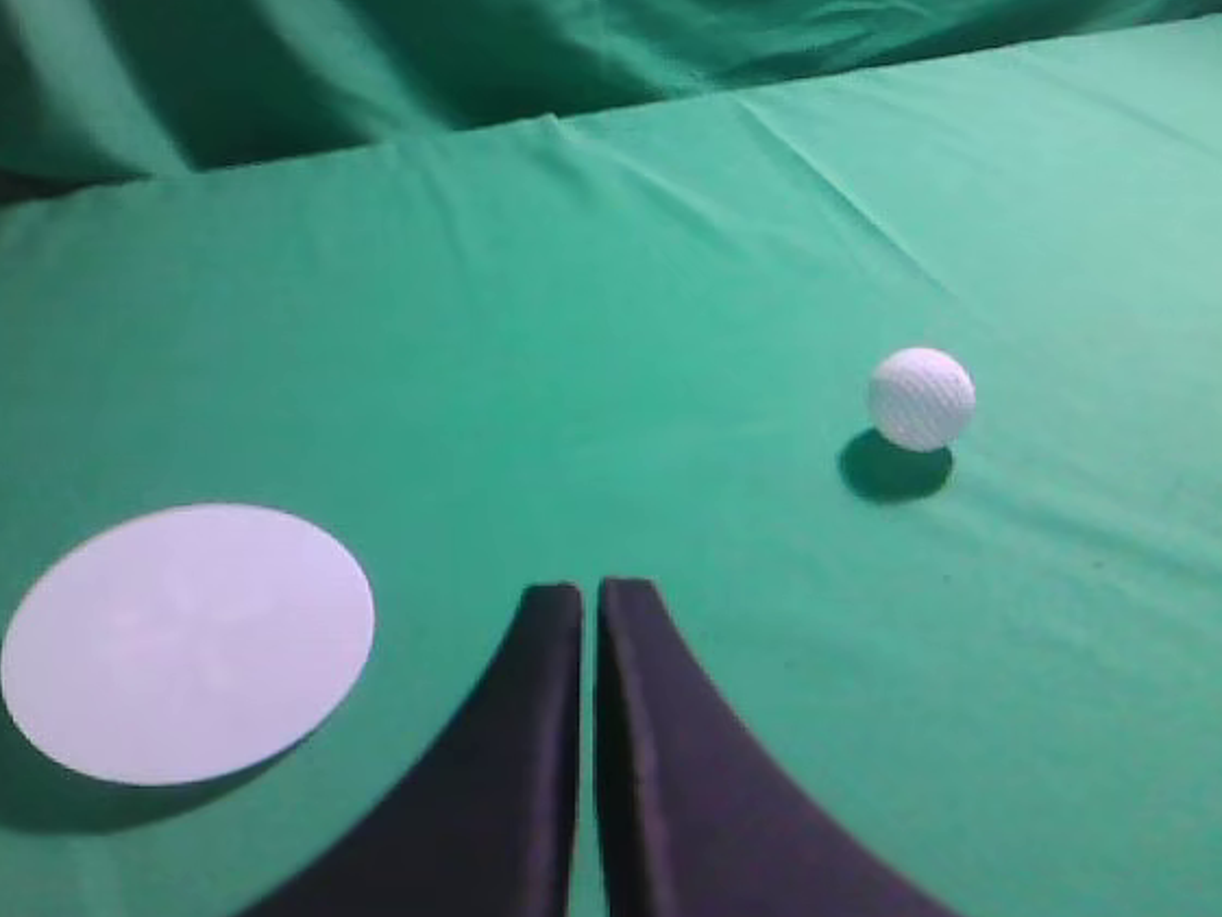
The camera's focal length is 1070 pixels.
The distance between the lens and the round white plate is fourteen inches.
